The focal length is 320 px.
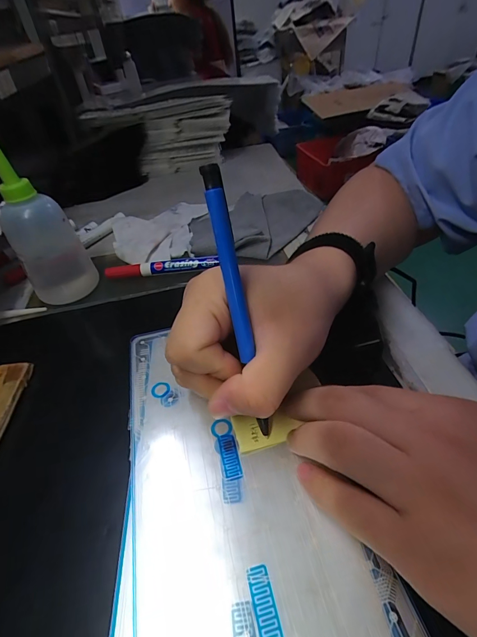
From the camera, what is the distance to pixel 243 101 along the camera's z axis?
0.658 meters

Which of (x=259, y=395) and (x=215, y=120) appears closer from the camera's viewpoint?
(x=259, y=395)

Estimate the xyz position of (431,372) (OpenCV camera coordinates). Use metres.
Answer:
(0.148, 0.042, 0.250)

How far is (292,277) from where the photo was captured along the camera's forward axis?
186 millimetres

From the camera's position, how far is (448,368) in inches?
9.81

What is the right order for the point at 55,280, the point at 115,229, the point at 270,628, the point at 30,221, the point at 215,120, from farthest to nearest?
the point at 215,120, the point at 115,229, the point at 55,280, the point at 30,221, the point at 270,628

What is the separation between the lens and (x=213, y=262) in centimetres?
36.8

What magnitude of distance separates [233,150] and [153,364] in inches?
24.23

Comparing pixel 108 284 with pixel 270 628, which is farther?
pixel 108 284

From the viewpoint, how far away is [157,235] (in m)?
0.442

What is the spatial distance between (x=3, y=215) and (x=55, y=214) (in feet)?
0.138

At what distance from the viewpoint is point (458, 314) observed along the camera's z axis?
57.3 centimetres

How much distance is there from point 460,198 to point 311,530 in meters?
0.281

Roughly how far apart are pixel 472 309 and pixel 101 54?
7.044ft

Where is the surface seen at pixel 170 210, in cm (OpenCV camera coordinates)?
(-10.4, -16.5, 49.5)

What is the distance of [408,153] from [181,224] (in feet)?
0.953

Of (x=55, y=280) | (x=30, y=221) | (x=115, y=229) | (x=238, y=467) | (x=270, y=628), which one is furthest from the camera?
(x=115, y=229)

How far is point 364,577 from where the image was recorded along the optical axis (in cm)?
13.6

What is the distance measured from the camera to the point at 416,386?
0.246m

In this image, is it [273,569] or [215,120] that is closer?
[273,569]

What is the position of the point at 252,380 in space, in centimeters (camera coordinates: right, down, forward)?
(0.6, 2.9, 15.0)

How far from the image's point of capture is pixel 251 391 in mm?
149

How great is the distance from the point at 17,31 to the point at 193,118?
324 mm
